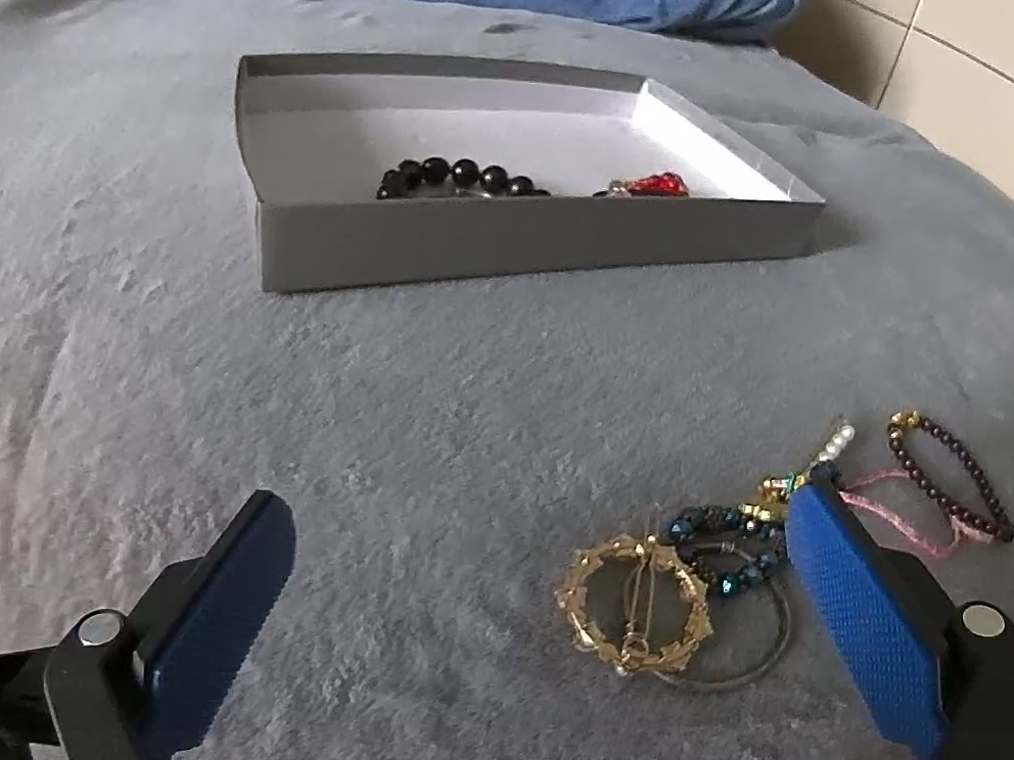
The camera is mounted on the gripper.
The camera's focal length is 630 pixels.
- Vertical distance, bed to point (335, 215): 3.2 cm
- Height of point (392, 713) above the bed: 0.0 cm
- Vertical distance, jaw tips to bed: 3.5 cm
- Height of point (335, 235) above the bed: 2.4 cm
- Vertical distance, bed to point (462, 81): 2.2 cm
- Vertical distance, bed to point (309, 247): 2.0 cm
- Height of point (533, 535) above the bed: 0.0 cm
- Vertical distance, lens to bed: 13.8 cm
